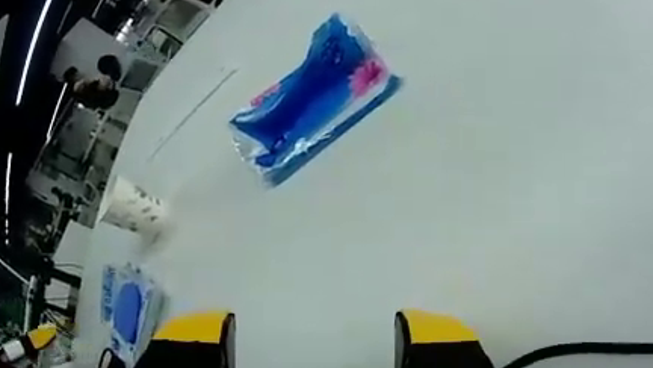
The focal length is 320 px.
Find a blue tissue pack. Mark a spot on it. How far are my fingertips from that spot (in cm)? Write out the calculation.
Where the fingertips would meet: at (332, 300), depth ≈ 12.8 cm
Blue tissue pack: at (343, 81), depth ≈ 24.0 cm
Ahead = object depth - fingertip depth = 24.0 - 12.8 = 11.2 cm
Right of the fingertips ≈ 1.8 cm
Down from the fingertips ≈ -12.4 cm
Straight-line distance = √(ahead² + right² + down²) = √(11.2² + 1.8² + (-12.4)²) = 16.8 cm
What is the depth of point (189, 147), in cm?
44.2
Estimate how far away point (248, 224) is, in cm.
25.4
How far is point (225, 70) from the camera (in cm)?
48.8
